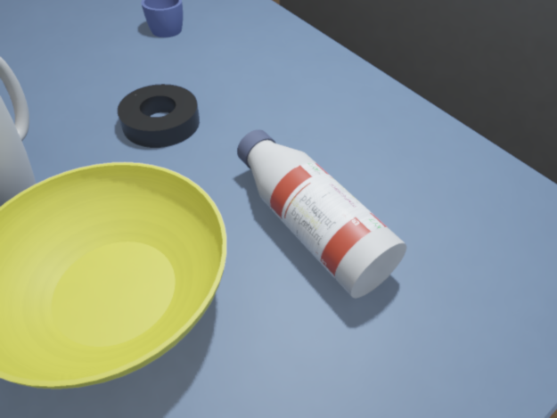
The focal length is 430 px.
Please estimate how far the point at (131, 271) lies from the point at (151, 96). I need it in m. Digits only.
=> 0.181
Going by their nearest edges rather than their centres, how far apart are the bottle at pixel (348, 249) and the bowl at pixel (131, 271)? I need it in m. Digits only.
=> 0.044
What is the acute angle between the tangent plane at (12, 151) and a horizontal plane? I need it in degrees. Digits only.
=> 87
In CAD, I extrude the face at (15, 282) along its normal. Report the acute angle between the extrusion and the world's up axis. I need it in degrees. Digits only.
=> 43
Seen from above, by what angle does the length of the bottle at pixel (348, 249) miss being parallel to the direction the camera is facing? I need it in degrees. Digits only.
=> 37
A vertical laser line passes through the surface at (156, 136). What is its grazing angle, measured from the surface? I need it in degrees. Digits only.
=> 0
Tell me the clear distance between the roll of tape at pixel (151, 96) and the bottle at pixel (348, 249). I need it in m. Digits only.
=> 0.065
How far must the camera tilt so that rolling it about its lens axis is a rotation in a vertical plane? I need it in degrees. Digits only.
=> 49
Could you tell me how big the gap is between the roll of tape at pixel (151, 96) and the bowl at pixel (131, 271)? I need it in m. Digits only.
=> 0.073
